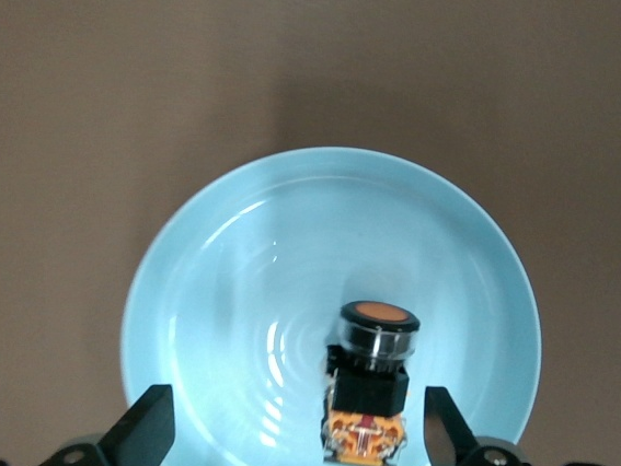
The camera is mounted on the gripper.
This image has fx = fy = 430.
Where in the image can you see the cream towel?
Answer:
I can't tell, because I don't see any cream towel.
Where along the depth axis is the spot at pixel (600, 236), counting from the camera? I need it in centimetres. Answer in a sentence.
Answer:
The estimated depth of the spot at pixel (600, 236) from the camera is 19.8 cm.
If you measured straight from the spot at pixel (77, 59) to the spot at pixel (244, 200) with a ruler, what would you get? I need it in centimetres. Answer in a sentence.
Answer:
Measured in 3D, the distance from the spot at pixel (77, 59) to the spot at pixel (244, 200) is 10.2 cm.
